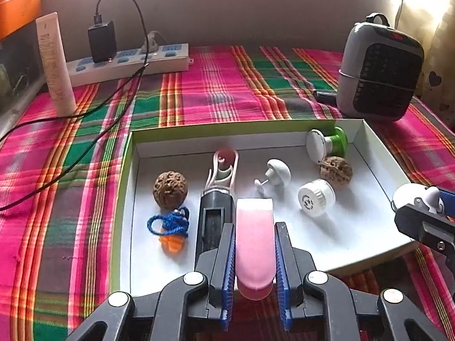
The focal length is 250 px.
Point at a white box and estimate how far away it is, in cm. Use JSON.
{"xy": [382, 160], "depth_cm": 22.7}
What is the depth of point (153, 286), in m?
0.145
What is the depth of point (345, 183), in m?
0.210
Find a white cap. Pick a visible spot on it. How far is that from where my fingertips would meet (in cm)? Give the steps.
Where the fingertips would meet: pixel (253, 231), depth ≈ 13.1 cm
White cap: pixel (316, 197), depth ≈ 18.3 cm
Forward = object depth - fingertip depth = 18.3 - 13.1 = 5.2 cm
Right of the fingertips ≈ 4.8 cm
Down from the fingertips ≈ -1.2 cm
Total distance = sqrt(forward^2 + right^2 + down^2) = sqrt(5.2^2 + 4.8^2 + (-1.2)^2) = 7.2 cm
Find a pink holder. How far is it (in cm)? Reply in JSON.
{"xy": [254, 244], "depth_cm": 10.5}
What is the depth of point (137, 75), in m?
0.348
